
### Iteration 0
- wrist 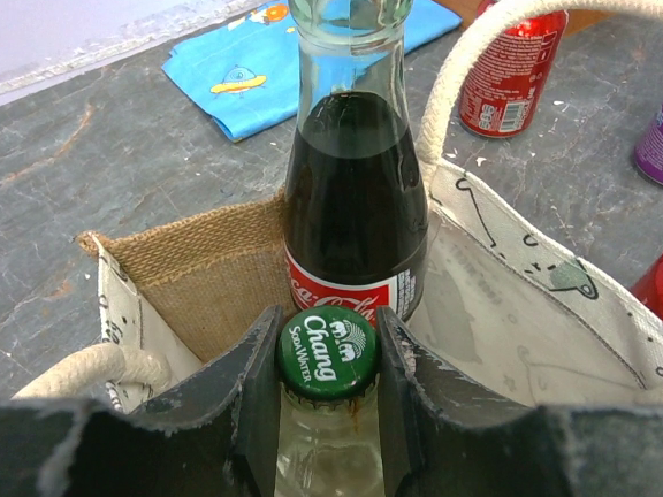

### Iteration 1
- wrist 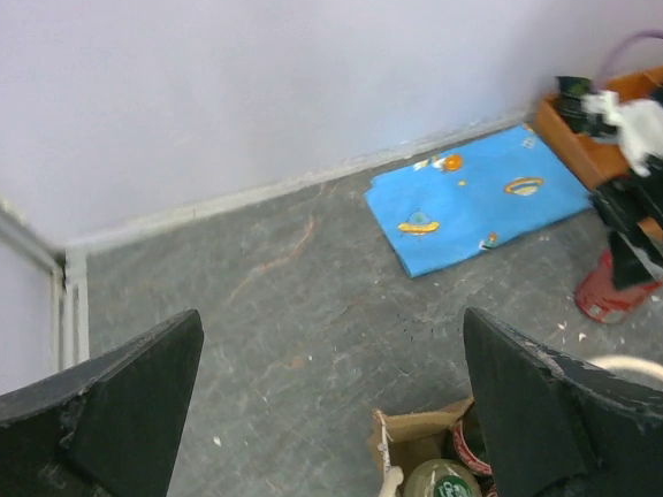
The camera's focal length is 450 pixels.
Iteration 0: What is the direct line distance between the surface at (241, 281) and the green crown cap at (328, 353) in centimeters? roughly 10.6 cm
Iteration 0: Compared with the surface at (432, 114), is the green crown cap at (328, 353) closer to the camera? Yes.
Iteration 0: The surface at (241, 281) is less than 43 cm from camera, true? Yes.
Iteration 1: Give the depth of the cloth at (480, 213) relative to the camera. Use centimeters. Roughly 63.0 cm.
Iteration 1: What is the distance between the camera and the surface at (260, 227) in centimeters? Around 67.2 cm.
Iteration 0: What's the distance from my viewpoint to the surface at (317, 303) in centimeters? I'd estimate 17.3 cm.
